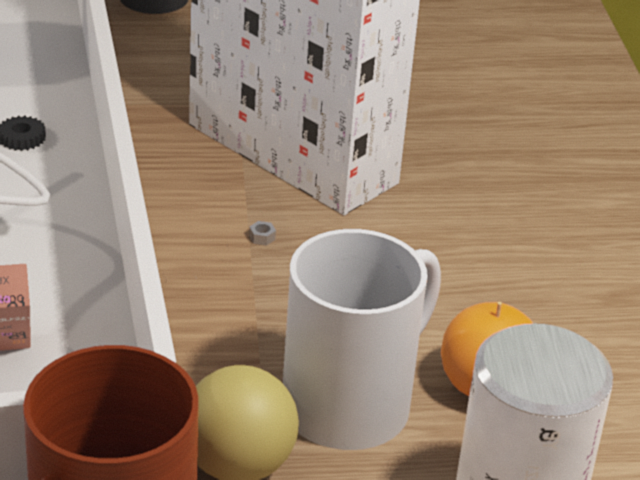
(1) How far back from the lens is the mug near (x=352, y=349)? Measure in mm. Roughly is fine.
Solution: Approx. 917 millimetres.
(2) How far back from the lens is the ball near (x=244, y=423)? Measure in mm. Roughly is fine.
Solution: Approx. 894 millimetres.
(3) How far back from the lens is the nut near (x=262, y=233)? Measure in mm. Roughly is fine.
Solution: Approx. 1117 millimetres.
